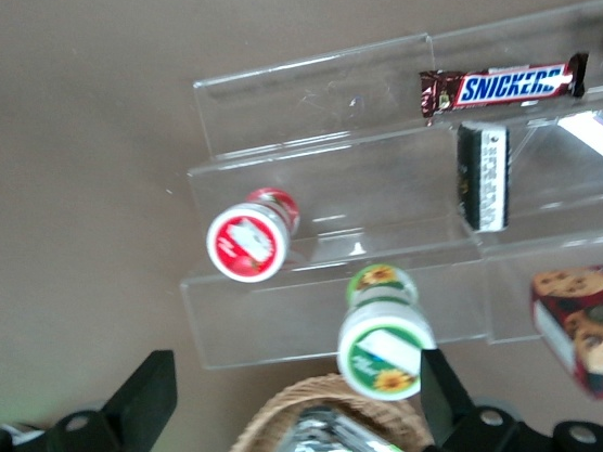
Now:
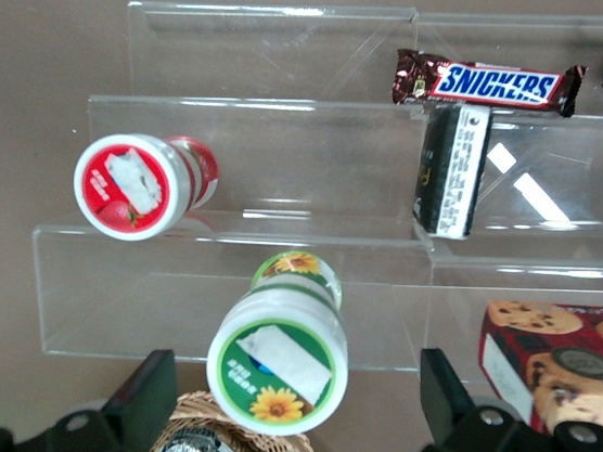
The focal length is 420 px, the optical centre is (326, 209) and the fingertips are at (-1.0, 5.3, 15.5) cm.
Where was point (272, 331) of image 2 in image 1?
[378, 333]
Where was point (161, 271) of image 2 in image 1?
[277, 296]
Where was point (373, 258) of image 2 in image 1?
[434, 258]
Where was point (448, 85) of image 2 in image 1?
[468, 94]
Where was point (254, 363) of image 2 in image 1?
[369, 356]
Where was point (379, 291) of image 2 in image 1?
[444, 281]
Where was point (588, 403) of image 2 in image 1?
out of view
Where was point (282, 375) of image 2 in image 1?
[390, 360]
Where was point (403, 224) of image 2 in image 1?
[453, 222]
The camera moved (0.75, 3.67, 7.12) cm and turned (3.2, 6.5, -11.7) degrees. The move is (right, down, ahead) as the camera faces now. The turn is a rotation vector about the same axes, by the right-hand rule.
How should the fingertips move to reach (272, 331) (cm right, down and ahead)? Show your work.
In image 1: (378, 333)
Lens distortion: small
Without the rotation = (378, 333) rotated by (-3.2, -6.5, 11.7) degrees = (302, 362)
Disparity in y = 362 - 331 = 31 px
Pixels from centre = 362 - 209 = 153 px
Depth = (focal length · move down - pixels from centre · move ahead) / disparity = (420 · 3.67 - 153 · 7.12) / 31 = (1541.4 - 1089.36) / 31 = 452.04 / 31 = 14.6 cm
Right of the camera = (x - centre x) · depth / focal length = (272 - 326) · 14.6 / 420 = -1.9 cm
Down from the camera = (y - centre y) · depth / focal length = (331 - 209) · 14.6 / 420 = 4.2 cm
Offset = (right, down, depth) - fingertips = (-1.9, 4.2, 14.6) - (-1.0, 5.3, 15.5) = (-0.9, -1.1, -0.9) cm
Would closing now pinch that exact spot? maybe
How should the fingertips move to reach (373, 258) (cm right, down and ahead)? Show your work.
In image 1: (434, 258)
Lens distortion: small
Without the rotation = (434, 258) rotated by (-3.2, -6.5, 11.7) degrees = (371, 296)
Disparity in y = 296 - 258 = 38 px
Pixels from centre = 296 - 209 = 87 px
Depth = (focal length · move down - pixels from centre · move ahead) / disparity = (420 · 3.67 - 87 · 7.12) / 38 = (1541.4 - 619.44) / 38 = 921.96 / 38 = 24.3 cm
Right of the camera = (x - centre x) · depth / focal length = (373 - 326) · 24.3 / 420 = 2.7 cm
Down from the camera = (y - centre y) · depth / focal length = (258 - 209) · 24.3 / 420 = 2.8 cm
Offset = (right, down, depth) - fingertips = (2.7, 2.8, 24.3) - (-1.0, 5.3, 15.5) = (3.7, -2.5, 8.8) cm
Would closing now pinch that exact spot? no
